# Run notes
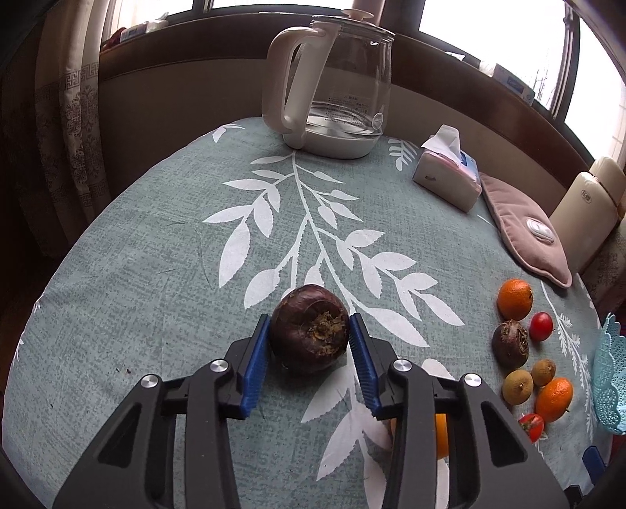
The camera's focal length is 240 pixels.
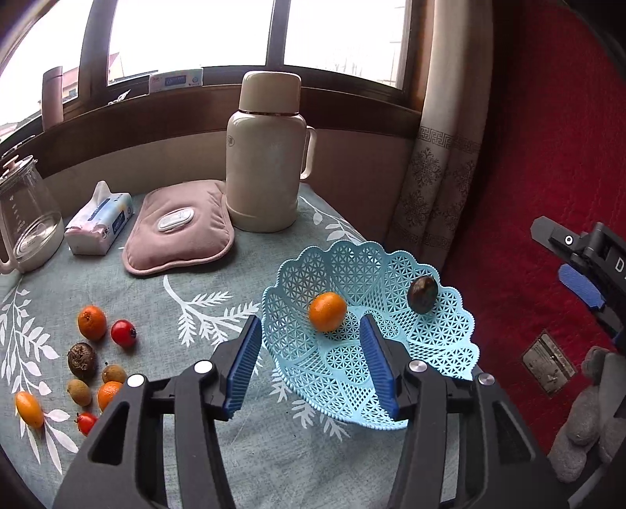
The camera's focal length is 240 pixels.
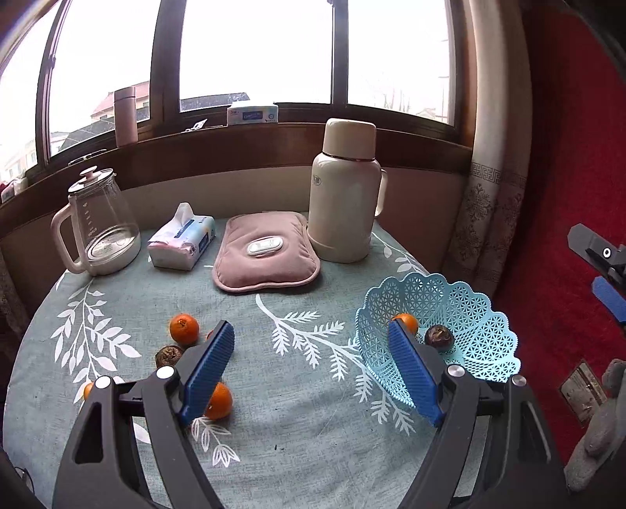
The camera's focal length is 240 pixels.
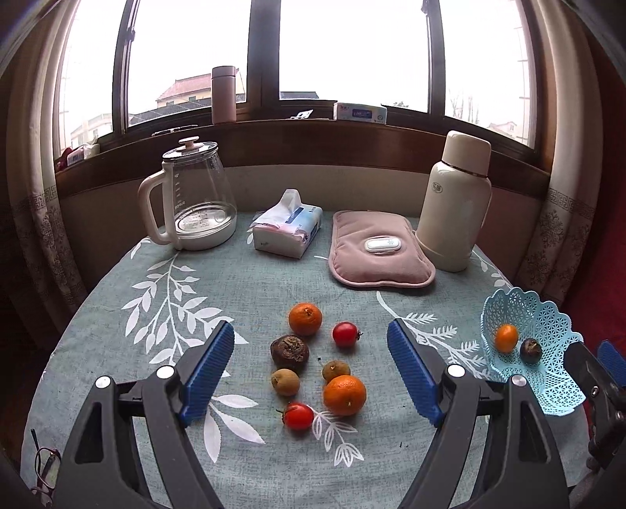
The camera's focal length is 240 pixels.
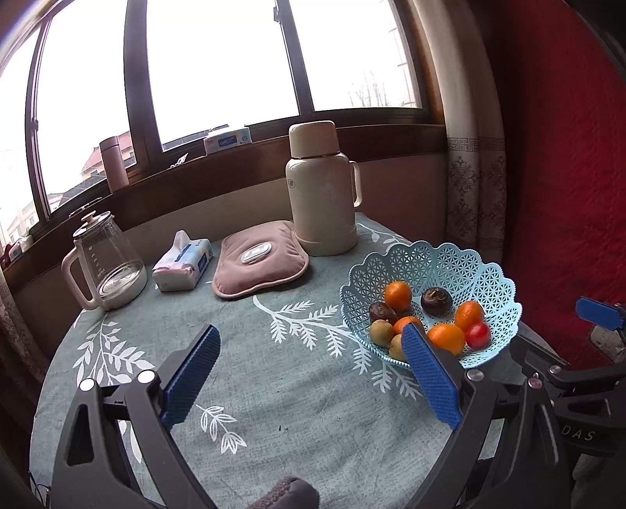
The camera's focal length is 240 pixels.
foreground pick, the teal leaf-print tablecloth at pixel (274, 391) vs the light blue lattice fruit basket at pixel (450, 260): The teal leaf-print tablecloth.
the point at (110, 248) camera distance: 38.3 centimeters.
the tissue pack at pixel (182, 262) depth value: 41.4 centimeters.
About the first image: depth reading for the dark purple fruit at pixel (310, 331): 10.4 centimeters.
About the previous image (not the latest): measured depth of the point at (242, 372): 23.2 centimeters.
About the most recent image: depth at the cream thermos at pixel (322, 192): 40.5 centimeters.
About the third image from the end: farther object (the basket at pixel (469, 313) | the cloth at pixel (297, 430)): The basket.
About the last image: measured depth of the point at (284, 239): 43.8 centimeters.
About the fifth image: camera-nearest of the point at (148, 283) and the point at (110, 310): The point at (110, 310).
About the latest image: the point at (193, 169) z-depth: 54.6 centimeters.
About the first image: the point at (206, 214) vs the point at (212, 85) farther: The point at (212, 85).
